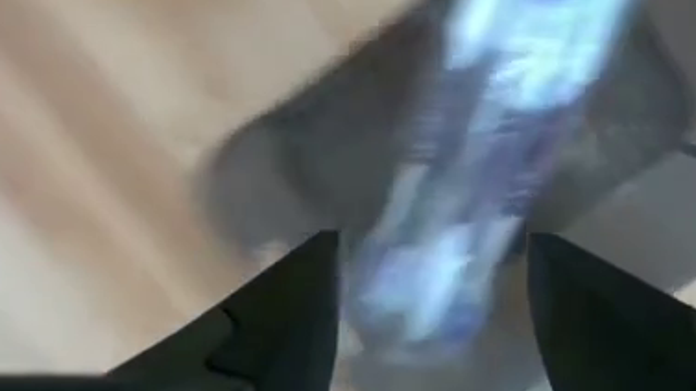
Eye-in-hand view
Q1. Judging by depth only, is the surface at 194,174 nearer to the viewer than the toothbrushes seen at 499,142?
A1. no

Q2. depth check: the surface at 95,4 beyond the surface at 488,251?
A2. yes

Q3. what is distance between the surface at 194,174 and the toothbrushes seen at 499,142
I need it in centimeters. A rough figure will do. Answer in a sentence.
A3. Taking depth into account, the surface at 194,174 and the toothbrushes seen at 499,142 are 15 centimeters apart.

